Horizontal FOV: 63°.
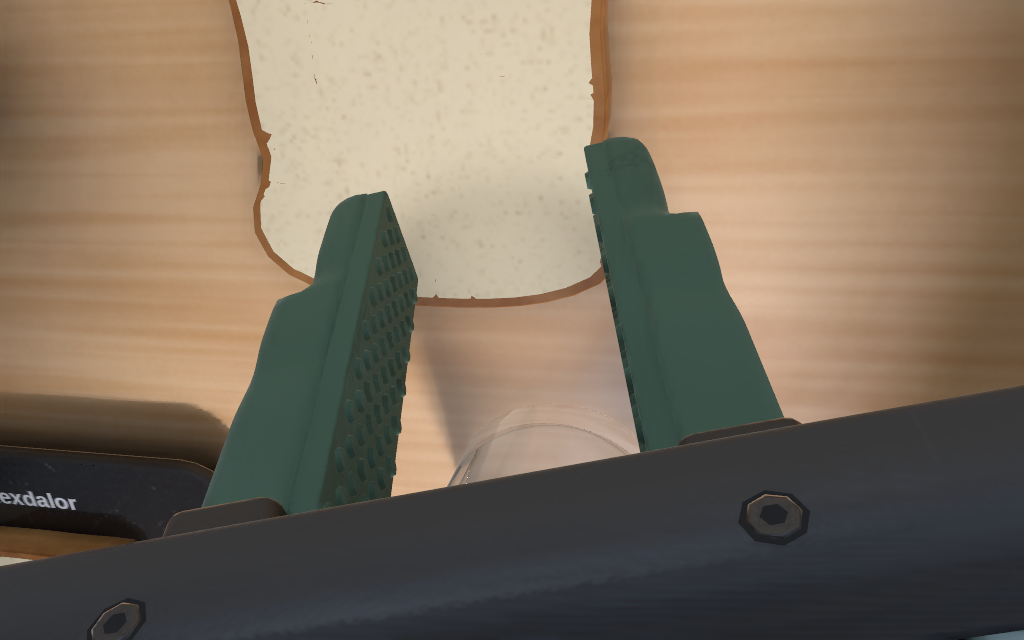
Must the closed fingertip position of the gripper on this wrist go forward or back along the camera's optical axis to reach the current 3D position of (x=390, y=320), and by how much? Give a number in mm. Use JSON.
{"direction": "back", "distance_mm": 20}

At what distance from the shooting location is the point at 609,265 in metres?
0.11

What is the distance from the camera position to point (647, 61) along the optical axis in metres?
0.22

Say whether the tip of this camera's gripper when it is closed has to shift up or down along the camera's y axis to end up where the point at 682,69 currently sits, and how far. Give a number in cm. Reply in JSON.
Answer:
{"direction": "up", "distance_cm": 4.6}

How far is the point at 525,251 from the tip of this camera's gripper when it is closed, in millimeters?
83

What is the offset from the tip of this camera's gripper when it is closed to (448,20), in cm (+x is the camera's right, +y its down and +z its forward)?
(-1.3, -5.6, 5.8)

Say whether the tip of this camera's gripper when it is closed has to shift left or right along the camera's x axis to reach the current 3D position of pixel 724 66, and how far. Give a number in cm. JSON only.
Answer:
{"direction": "right", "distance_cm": 5.7}

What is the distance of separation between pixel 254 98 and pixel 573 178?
0.296 ft

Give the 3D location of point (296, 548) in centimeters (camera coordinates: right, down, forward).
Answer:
(-1.7, 1.8, 6.7)

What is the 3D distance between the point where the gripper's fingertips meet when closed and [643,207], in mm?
37

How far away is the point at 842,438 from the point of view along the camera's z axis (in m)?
0.06

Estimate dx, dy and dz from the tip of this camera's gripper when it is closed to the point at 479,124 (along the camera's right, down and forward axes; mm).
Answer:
(-6, -33, 69)

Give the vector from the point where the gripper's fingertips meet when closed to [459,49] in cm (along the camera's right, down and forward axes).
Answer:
(-1.1, -5.0, 6.1)

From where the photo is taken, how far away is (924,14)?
0.655 feet

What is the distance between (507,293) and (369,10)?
0.276 feet

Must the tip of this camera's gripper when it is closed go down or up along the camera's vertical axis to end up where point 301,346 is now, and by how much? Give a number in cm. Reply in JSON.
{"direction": "down", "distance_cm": 2.3}

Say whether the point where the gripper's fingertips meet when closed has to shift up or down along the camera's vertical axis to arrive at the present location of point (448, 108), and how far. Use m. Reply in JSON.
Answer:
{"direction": "up", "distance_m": 0.037}

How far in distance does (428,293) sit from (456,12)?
0.08 m

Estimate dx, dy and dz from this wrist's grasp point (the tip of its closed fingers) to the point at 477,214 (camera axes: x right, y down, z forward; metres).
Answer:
(-0.007, -0.010, 0.080)

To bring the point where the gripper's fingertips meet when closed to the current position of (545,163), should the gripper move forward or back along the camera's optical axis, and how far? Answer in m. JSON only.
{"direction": "forward", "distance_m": 0.070}
